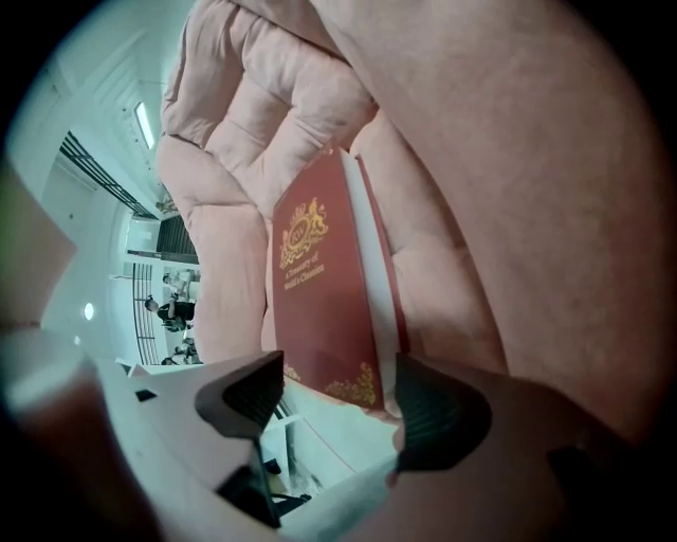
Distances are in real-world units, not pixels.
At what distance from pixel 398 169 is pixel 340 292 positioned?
0.390 ft

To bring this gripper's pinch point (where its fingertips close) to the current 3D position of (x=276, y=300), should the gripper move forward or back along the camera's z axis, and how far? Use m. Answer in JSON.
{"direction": "forward", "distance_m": 0.052}

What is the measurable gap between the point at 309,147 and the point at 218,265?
11.32 inches

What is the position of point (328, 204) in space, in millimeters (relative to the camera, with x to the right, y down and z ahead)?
(-9, -55, 120)

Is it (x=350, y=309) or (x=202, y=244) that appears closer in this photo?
(x=350, y=309)

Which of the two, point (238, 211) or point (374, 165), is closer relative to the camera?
point (374, 165)

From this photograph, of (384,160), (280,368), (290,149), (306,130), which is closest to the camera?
(280,368)

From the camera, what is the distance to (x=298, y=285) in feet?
0.443

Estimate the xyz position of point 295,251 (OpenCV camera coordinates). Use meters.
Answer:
(-0.041, -0.021, 0.141)

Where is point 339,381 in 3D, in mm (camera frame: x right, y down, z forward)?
(-1, 83, 110)

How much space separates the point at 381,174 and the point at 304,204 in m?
0.083

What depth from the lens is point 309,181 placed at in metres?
0.139

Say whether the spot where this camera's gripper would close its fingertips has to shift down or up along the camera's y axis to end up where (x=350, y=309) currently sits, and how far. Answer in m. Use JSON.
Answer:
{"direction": "up", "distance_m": 0.028}

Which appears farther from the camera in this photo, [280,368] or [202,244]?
[202,244]

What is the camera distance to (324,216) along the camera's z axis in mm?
121

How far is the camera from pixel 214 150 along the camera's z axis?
26.2cm

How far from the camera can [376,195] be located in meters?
0.156

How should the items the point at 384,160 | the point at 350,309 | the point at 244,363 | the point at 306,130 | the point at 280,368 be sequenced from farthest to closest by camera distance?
the point at 306,130 → the point at 384,160 → the point at 350,309 → the point at 280,368 → the point at 244,363

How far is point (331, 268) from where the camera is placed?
0.371ft

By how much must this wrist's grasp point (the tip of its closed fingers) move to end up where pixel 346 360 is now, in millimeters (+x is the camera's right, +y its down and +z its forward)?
(11, 9, 1)

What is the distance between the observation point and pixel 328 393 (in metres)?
0.118

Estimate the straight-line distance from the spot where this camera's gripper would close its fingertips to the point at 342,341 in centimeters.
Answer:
1.5

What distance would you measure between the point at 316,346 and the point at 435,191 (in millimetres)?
145

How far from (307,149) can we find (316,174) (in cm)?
14.9

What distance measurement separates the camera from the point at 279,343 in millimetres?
150

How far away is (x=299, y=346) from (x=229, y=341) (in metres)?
0.237

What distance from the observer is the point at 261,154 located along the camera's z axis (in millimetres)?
273
